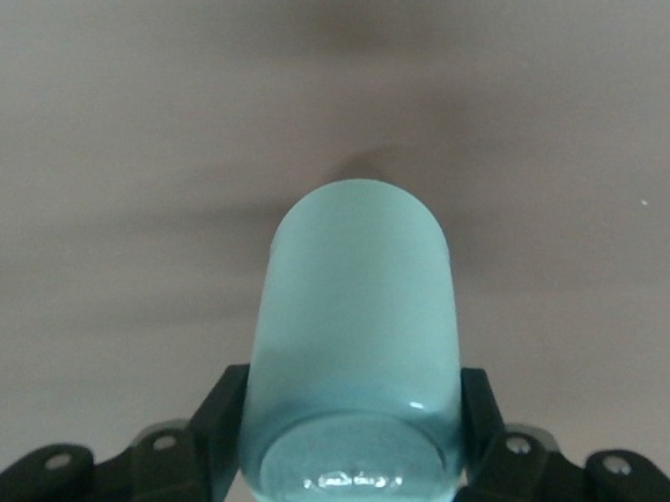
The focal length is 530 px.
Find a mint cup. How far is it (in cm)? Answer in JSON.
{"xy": [351, 426], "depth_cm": 11.8}
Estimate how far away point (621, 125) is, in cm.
22.4
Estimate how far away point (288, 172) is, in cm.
23.0
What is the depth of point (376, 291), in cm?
14.5
